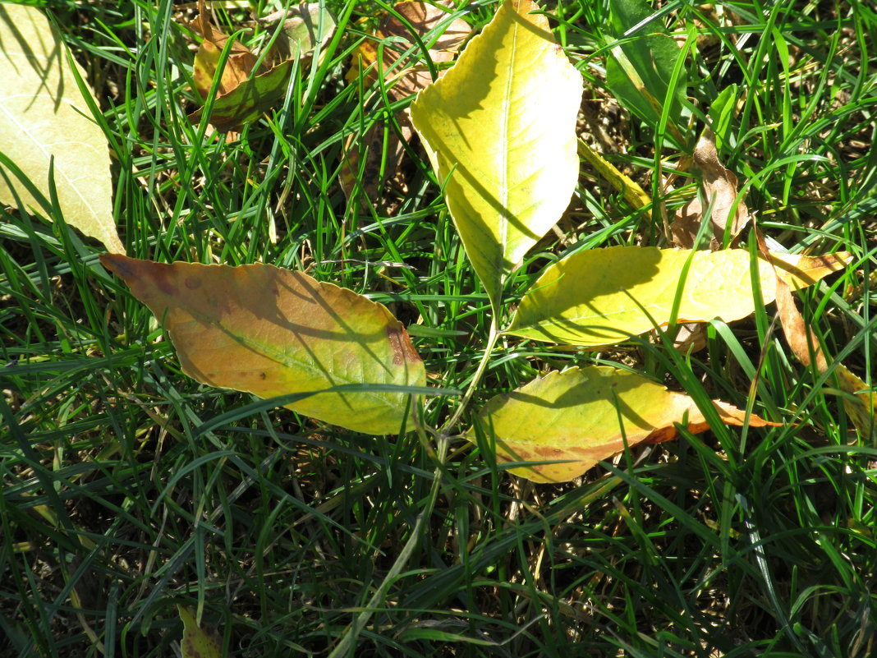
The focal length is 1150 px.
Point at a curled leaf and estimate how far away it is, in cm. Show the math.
Location: (713, 196)
Edges: (710, 247), (711, 131)
Size in pixels = sqrt((711 - 710)**2 + (247 - 131)**2) = 116 px
Physical size ~ 3.4 cm
Depth = focal length * physical size / size in pixels = 1150 * 3.4 / 116 = 33.7 cm
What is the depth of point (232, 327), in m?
0.287
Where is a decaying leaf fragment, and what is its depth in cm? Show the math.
Location: (282, 338)
Edges: (101, 261), (422, 385)
Size in pixels = sqrt((422 - 101)**2 + (385 - 261)**2) = 344 px
Physical size ~ 8.7 cm
Depth = focal length * physical size / size in pixels = 1150 * 8.7 / 344 = 29.1 cm
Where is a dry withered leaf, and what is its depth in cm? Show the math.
Location: (818, 359)
Edges: (755, 232), (876, 443)
Size in pixels = sqrt((876 - 755)**2 + (443 - 232)**2) = 243 px
Physical size ~ 6.6 cm
Depth = focal length * physical size / size in pixels = 1150 * 6.6 / 243 = 31.2 cm
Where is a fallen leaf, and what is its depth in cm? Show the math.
Location: (652, 292)
Edges: (517, 310), (849, 257)
Size in pixels = sqrt((849 - 517)**2 + (310 - 257)**2) = 336 px
Physical size ~ 8.8 cm
Depth = focal length * physical size / size in pixels = 1150 * 8.8 / 336 = 30.1 cm
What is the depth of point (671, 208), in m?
0.353
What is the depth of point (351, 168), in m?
0.351
